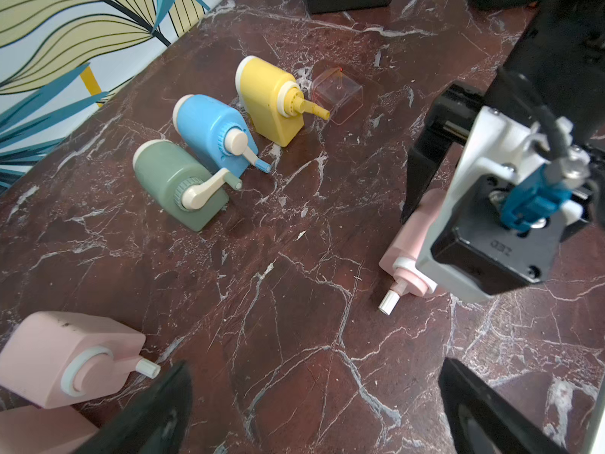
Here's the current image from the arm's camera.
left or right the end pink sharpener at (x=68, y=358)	left
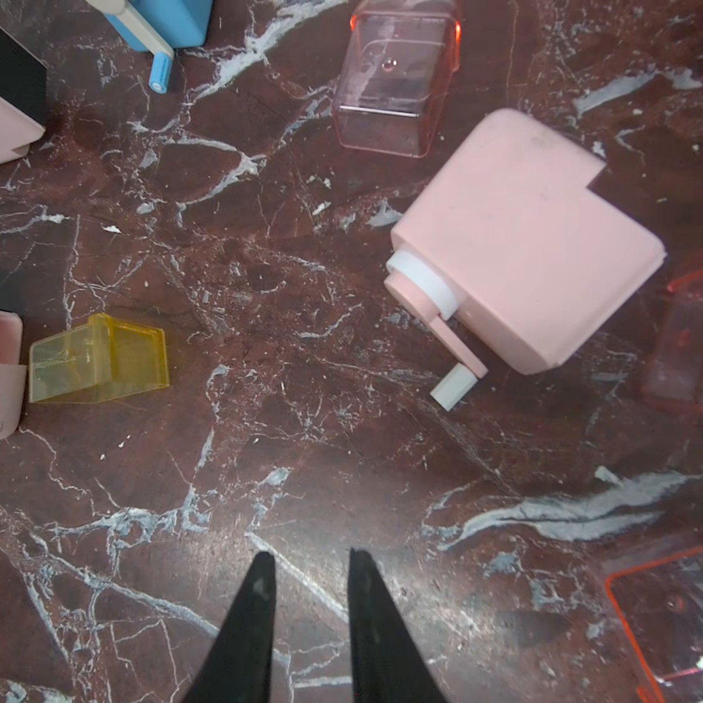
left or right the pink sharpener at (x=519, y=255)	right
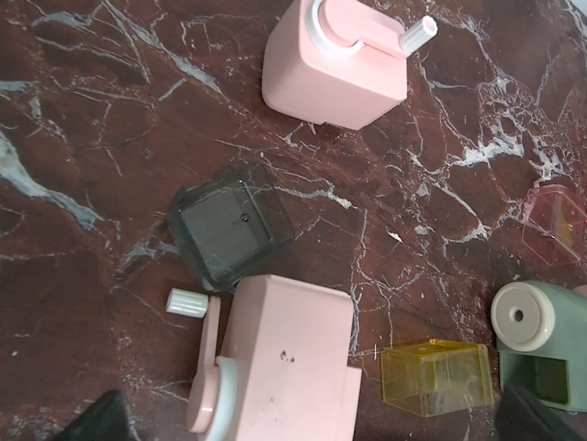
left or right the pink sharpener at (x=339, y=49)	right
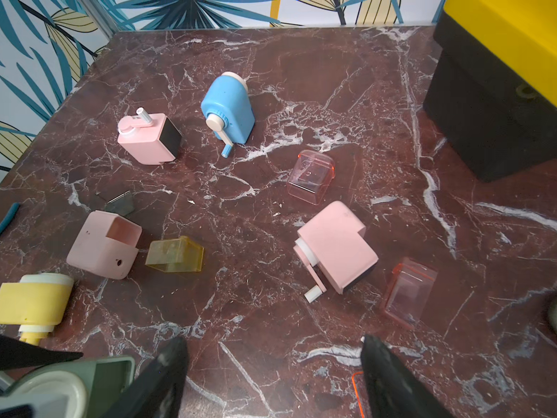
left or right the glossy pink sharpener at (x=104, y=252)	left
